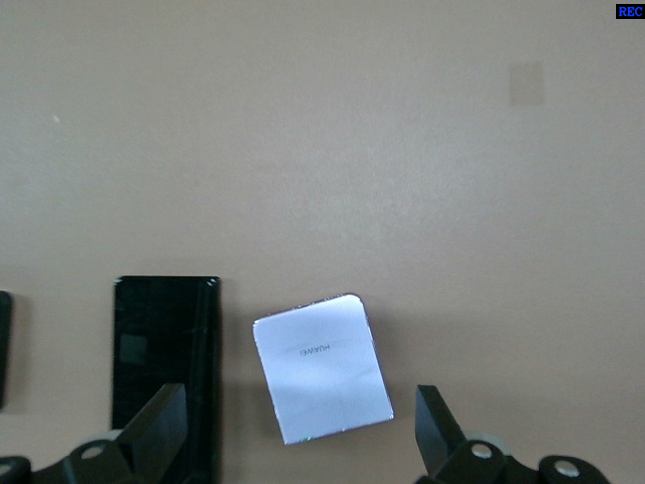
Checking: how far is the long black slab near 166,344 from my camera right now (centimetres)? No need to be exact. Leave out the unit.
26
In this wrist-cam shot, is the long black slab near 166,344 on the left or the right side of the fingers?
left
